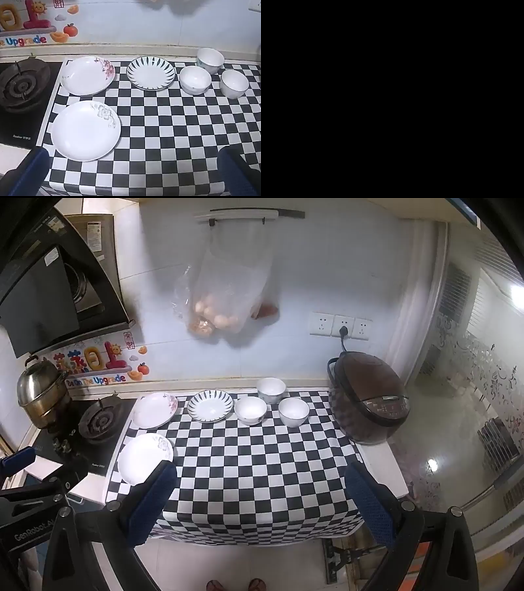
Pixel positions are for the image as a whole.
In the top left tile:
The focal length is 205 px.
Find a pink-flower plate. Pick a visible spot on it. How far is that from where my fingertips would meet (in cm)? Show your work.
Where the fingertips would meet: pixel (132, 139), depth ≈ 13.1 cm
Pink-flower plate: pixel (88, 74), depth ≈ 69.1 cm
Forward = object depth − fingertip depth = 69.1 − 13.1 = 56.0 cm
Right of the fingertips ≈ -15.2 cm
Down from the fingertips ≈ -7.5 cm
Distance = √(forward² + right² + down²) = √(56.0² + (-15.2)² + (-7.5)²) = 58.5 cm
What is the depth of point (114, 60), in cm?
73.3
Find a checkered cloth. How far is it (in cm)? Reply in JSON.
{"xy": [164, 128], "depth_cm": 54.5}
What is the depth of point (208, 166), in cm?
46.2
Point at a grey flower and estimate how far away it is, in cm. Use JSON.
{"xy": [104, 113], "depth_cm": 57.0}
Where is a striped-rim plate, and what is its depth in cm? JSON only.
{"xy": [150, 73], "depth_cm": 68.8}
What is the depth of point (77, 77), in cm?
68.1
